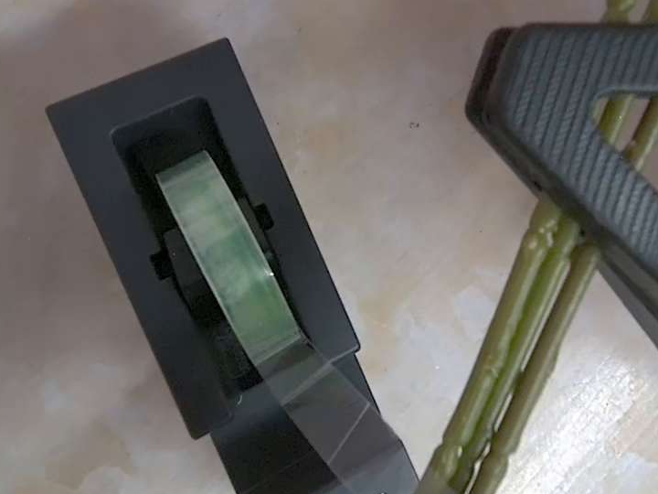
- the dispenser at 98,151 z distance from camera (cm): 14.3
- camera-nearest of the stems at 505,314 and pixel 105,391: stems at 505,314
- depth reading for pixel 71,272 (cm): 19.6
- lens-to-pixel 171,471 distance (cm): 19.7
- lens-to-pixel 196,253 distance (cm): 13.8
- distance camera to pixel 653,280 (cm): 8.8
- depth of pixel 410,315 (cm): 20.8
